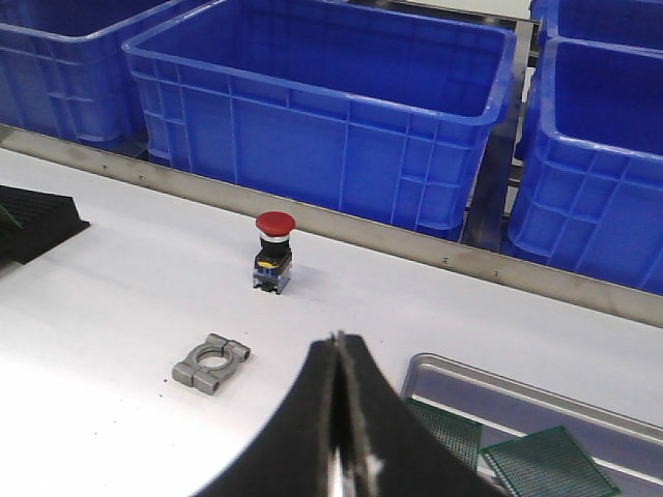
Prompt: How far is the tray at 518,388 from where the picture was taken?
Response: 43.1 centimeters.

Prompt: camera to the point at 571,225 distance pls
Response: 52.3 centimeters, roughly.

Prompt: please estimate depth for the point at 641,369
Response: The camera is 47.9 centimeters from the point at 641,369.

